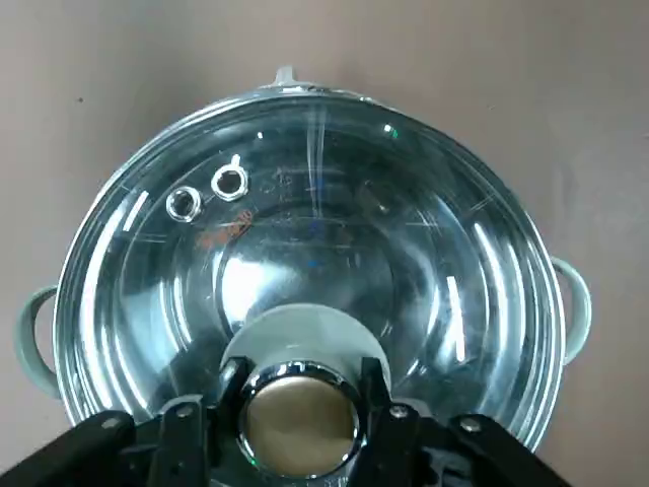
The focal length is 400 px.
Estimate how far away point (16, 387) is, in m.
0.34
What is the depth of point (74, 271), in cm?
19.2
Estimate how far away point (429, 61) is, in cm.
30.7
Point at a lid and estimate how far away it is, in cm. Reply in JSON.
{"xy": [287, 195], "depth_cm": 22.9}
